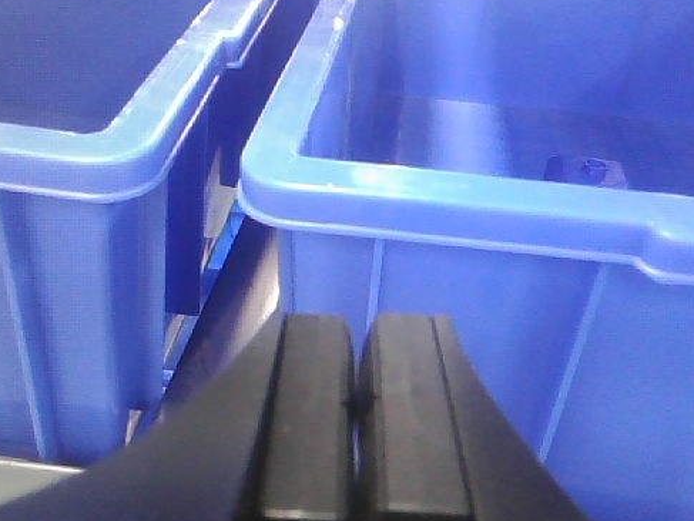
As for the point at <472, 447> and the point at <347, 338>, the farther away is the point at <347, 338>.
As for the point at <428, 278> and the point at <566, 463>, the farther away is the point at <566, 463>.
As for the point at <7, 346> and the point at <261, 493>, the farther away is the point at <7, 346>.
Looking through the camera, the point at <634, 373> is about 24.6 centimetres away.
